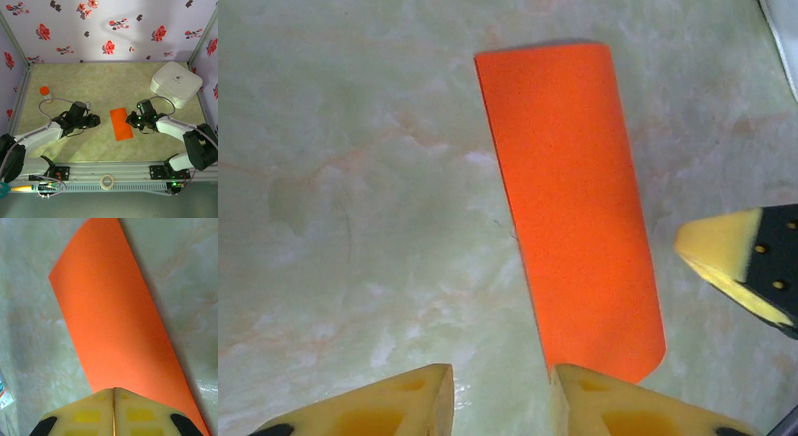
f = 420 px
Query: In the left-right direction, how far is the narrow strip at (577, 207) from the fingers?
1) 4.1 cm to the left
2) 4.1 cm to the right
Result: 2)
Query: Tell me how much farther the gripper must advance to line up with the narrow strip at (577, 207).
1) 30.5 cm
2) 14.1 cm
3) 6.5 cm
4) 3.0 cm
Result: 2)
